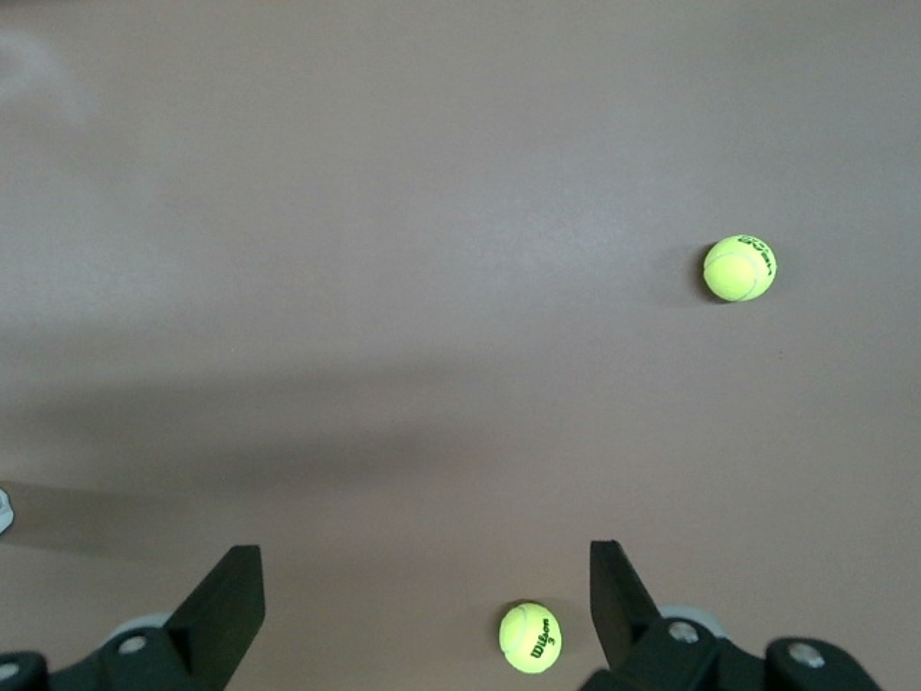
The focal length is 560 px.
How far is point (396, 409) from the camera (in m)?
0.622
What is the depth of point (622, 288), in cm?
60.4
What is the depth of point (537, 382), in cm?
61.7
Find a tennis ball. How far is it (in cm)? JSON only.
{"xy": [740, 265], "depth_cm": 54.6}
